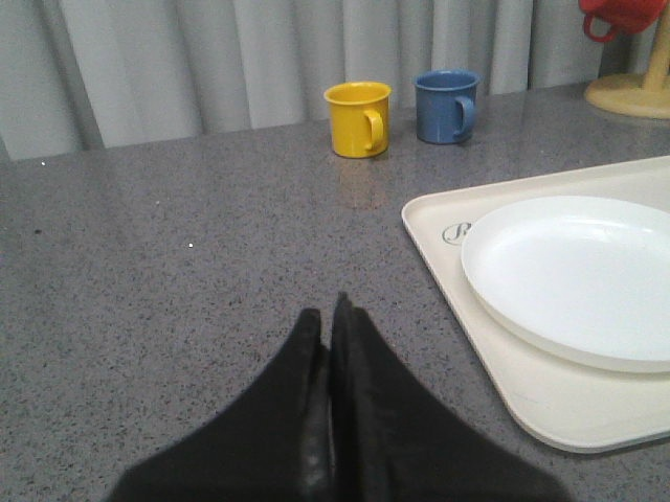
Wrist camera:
Distance from camera to the tray at (440, 246): does it exceed 23 cm? Answer yes or no.
yes
The spot at (56, 329) and the spot at (573, 44): which of them is farther from the lens?
The spot at (573, 44), I'd say.
What's farther from the viewpoint: the spot at (576, 58) or the spot at (581, 474)?
The spot at (576, 58), by depth.
From this vantage point, how far off is the spot at (458, 81)? Roughly is fine.
62 cm.
What is the distance between the camera and the spot at (318, 53)? Roughly is fine.
About 69 cm.
Can you tell how far the spot at (32, 63) is from the camera? Roughly is fine.
Its depth is about 63 cm.
how far between the tray at (440, 246) and the spot at (318, 53)
Roughly is fine.
About 38 cm, straight-line.
